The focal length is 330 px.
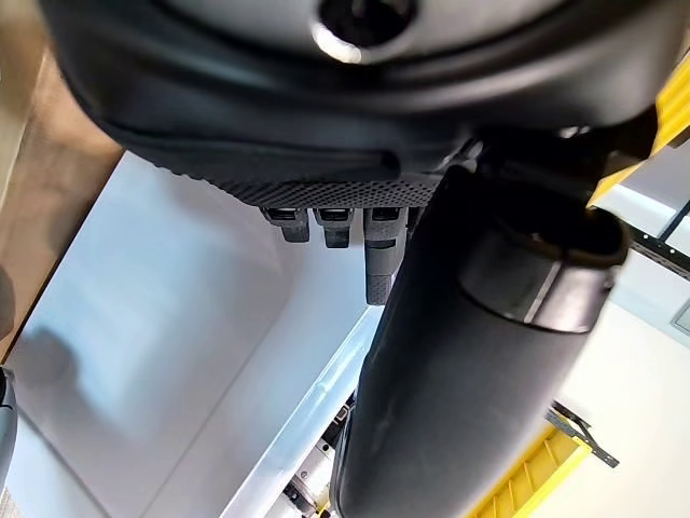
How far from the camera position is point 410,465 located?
76 millimetres

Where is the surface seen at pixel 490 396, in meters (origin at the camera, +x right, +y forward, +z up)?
(0.025, 0.064, -0.024)

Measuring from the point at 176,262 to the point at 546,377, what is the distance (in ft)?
0.818

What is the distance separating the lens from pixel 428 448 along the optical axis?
7.3cm

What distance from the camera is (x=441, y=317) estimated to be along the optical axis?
0.061 meters

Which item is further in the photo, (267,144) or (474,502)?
(474,502)

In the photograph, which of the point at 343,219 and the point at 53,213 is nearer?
the point at 343,219

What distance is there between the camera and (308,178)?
67 millimetres

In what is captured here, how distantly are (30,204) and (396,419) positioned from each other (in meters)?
0.397

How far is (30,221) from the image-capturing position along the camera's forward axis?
12.01 inches

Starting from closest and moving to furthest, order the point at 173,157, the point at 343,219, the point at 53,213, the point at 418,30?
the point at 418,30, the point at 173,157, the point at 343,219, the point at 53,213

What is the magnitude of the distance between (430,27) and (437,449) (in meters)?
0.076

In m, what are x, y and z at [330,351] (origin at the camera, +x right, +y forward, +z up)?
(-0.017, 0.185, -0.045)

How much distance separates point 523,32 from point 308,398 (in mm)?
190

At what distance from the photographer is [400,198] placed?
3.21 inches

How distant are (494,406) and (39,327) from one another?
40.2 centimetres

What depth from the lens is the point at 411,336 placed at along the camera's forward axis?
0.218ft

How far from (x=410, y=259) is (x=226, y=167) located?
0.040 metres

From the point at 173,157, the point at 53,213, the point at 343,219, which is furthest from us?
the point at 53,213

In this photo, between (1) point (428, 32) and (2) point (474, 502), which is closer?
(1) point (428, 32)

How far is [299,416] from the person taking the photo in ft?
0.633

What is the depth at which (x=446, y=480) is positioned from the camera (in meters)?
0.076

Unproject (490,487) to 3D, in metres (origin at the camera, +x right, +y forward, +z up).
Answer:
(0.030, 0.077, -0.051)
